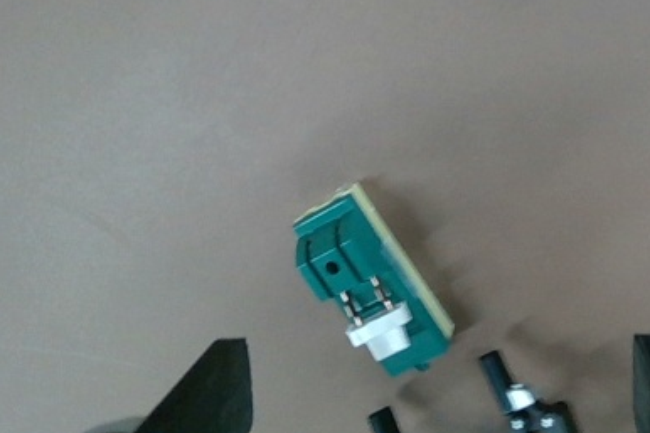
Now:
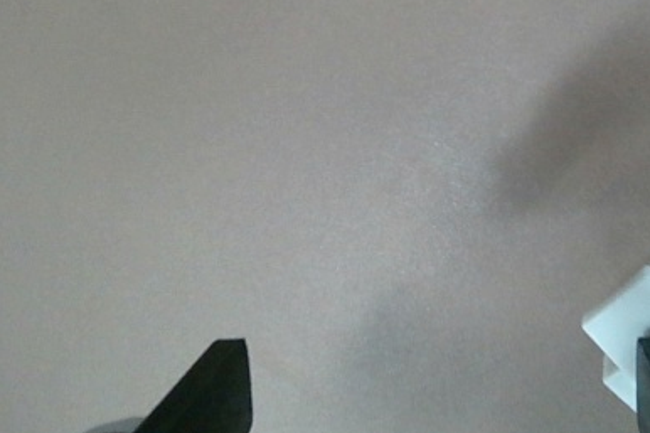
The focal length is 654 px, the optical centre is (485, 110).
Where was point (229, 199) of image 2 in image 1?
[90, 126]
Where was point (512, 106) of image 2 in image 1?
[265, 115]
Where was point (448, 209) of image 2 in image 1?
[223, 156]
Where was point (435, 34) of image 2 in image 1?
[233, 72]
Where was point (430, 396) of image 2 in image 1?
[193, 248]
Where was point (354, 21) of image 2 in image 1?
[190, 53]
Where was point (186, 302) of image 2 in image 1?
[43, 179]
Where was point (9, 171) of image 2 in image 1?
out of view
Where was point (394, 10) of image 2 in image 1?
[214, 54]
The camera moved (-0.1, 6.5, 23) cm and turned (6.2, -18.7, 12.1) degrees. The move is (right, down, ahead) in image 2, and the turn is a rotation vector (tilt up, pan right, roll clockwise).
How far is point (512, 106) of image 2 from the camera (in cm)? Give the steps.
In image 1: (265, 115)
Lens distortion: small
With the camera's turn undone = (265, 115) rotated by (-6.2, 18.7, -12.1) degrees = (497, 206)
Disparity in y = 206 - 106 = 100 px
Pixels from centre = 206 - 110 = 96 px
Depth = (focal length * move down - pixels from centre * move ahead) / disparity = (654 * 6.5 - 96 * 23) / 100 = (4251 - 2208) / 100 = 2043 / 100 = 20.4 cm
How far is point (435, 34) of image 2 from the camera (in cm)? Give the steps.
In image 1: (233, 72)
Lens distortion: small
With the camera's turn undone = (233, 72) rotated by (-6.2, 18.7, -12.1) degrees = (461, 172)
Disparity in y = 172 - 34 = 138 px
Pixels from centre = 172 - 110 = 62 px
Depth = (focal length * move down - pixels from centre * move ahead) / disparity = (654 * 6.5 - 62 * 23) / 138 = (4251 - 1426) / 138 = 2825 / 138 = 20.5 cm
